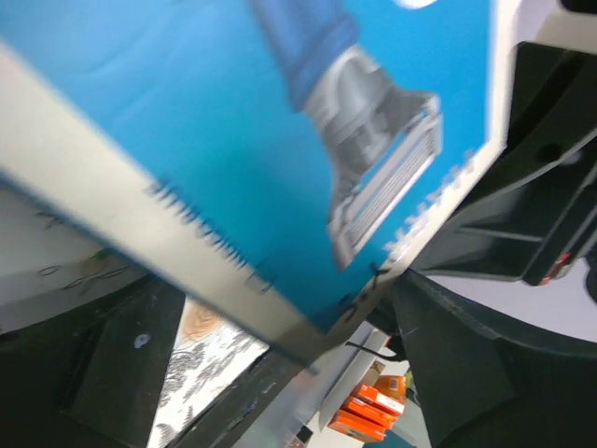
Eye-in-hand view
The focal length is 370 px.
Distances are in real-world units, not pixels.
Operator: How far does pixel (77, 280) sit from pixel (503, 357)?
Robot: 12.1cm
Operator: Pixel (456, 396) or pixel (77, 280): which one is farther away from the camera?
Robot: pixel (77, 280)
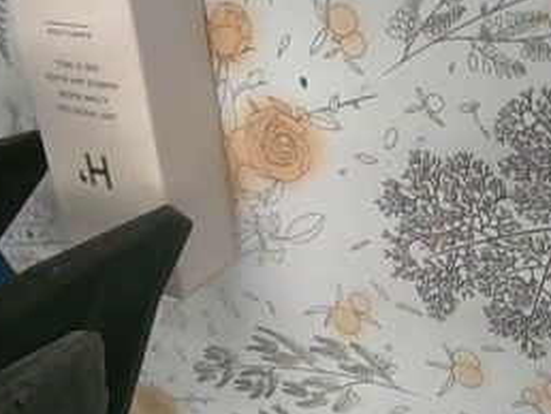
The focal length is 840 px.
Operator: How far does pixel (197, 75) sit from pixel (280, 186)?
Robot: 4.6cm
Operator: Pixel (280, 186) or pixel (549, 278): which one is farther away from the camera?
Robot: pixel (280, 186)
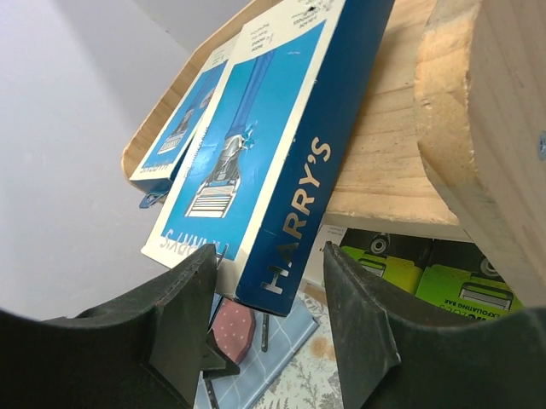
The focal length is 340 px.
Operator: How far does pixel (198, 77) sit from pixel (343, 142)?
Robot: 27.1cm
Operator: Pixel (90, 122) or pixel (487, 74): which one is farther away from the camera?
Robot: pixel (90, 122)
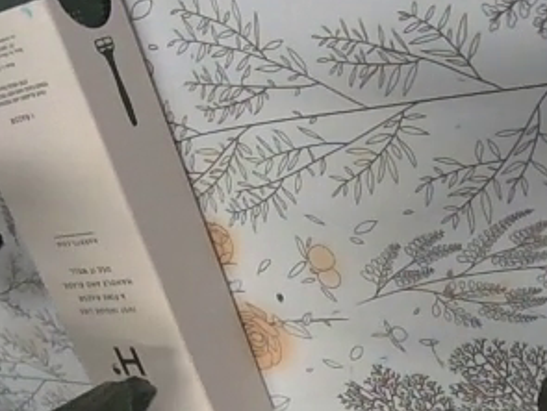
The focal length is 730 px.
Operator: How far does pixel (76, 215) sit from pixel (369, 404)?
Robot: 12.2cm
